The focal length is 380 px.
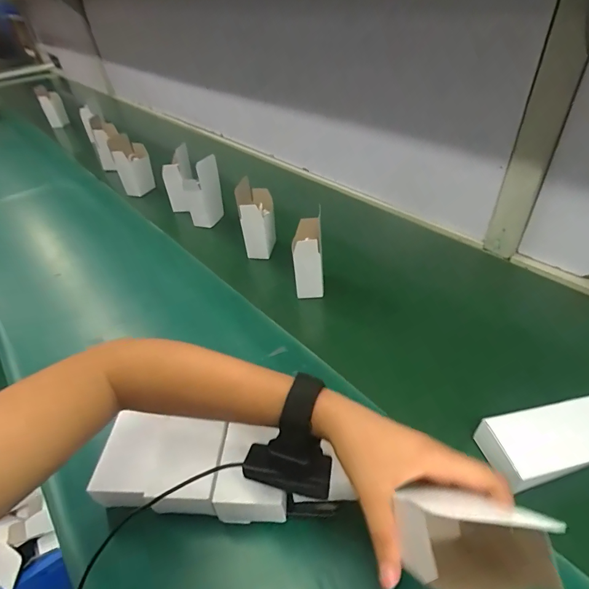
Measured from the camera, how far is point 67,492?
0.41 meters

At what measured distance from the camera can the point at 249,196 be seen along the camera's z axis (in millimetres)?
675

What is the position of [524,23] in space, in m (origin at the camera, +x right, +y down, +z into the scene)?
(0.439, -0.518, 0.719)

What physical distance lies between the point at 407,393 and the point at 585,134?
42.8cm

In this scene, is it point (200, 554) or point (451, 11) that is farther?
point (451, 11)

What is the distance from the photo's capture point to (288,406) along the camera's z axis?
29.5 centimetres

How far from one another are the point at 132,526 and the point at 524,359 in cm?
52.0

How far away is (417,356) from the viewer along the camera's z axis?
535 millimetres

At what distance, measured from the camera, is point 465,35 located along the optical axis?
2.490 ft

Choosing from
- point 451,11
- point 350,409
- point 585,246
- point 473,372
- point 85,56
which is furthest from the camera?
point 85,56

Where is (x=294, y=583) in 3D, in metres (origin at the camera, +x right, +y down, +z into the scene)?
(0.000, 0.289, 0.377)

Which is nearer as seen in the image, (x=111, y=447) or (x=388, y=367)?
(x=111, y=447)

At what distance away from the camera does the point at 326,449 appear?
31.7 centimetres

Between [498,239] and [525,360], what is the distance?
25.1cm

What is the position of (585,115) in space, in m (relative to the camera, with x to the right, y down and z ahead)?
(0.391, -0.241, 0.506)

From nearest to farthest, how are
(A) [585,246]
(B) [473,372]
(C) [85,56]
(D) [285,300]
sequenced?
(B) [473,372] → (A) [585,246] → (D) [285,300] → (C) [85,56]

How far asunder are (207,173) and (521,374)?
66.0 centimetres

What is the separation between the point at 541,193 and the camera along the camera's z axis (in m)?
0.59

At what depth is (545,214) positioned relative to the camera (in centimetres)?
60.3

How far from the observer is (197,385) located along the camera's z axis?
1.004 ft

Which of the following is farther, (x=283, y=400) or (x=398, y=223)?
(x=398, y=223)

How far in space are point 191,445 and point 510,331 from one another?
454 mm

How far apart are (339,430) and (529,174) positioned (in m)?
0.55
